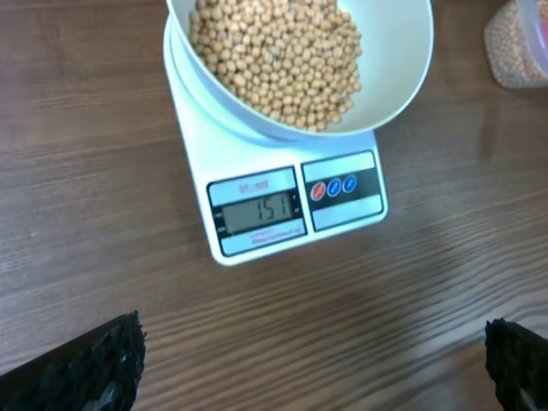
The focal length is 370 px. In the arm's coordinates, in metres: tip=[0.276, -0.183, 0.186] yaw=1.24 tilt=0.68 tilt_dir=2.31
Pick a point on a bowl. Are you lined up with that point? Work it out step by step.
Bowl: at (395, 23)
Where the gripper would land if lowered straight down: (226, 282)
Error right in the image ≈ 0.102 m
Error up in the image ≈ 0.188 m
Image right, in the arm's axes = (cos(yaw), sin(yaw)) = (cos(1.24), sin(1.24)) = (0.325, 0.946)
Image up, in the arm's axes = (-sin(yaw), cos(yaw)) = (-0.946, 0.325)
Move = error right * image right + error up * image up = 0.102 * (0.325, 0.946) + 0.188 * (-0.946, 0.325) = (-0.145, 0.158) m
New position = tip + move = (0.276, -0.183) + (-0.145, 0.158) = (0.131, -0.025) m
Distance to move = sqrt((-0.145)^2 + 0.158^2) = 0.214 m
Lined up (within 0.02 m)? 0.214 >= 0.02, so no
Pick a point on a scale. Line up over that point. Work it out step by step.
Scale: at (289, 193)
Where the gripper would land if lowered straight down: (226, 282)
Error right in the image ≈ 0.042 m
Error up in the image ≈ 0.068 m
Image right, in the arm's axes = (cos(yaw), sin(yaw)) = (cos(1.24), sin(1.24)) = (0.325, 0.946)
Image up, in the arm's axes = (-sin(yaw), cos(yaw)) = (-0.946, 0.325)
Move = error right * image right + error up * image up = 0.042 * (0.325, 0.946) + 0.068 * (-0.946, 0.325) = (-0.051, 0.062) m
New position = tip + move = (0.276, -0.183) + (-0.051, 0.062) = (0.225, -0.121) m
Distance to move = sqrt((-0.051)^2 + 0.062^2) = 0.080 m
Lined up to begin with (within 0.02 m)? 0.080 >= 0.02, so no
